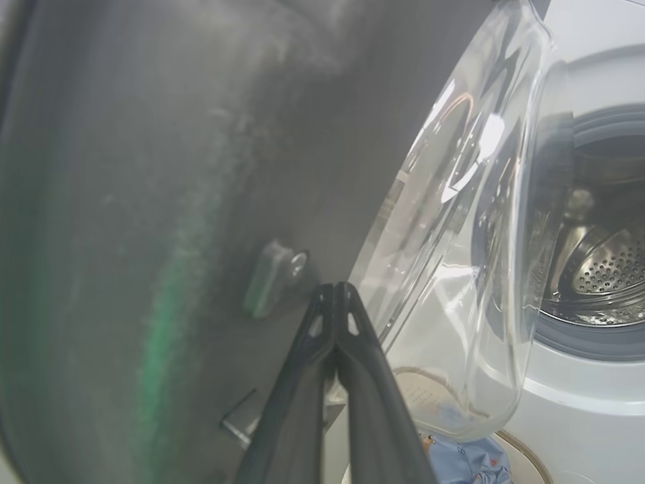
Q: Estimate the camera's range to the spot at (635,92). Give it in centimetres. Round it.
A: About 31 cm.
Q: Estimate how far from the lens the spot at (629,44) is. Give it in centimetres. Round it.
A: About 30 cm.
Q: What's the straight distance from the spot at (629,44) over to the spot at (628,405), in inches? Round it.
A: About 17 in.
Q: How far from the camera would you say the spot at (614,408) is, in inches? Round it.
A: About 16 in.
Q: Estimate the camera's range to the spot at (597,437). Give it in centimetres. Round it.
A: About 43 cm.
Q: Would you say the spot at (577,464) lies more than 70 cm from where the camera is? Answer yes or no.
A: No.
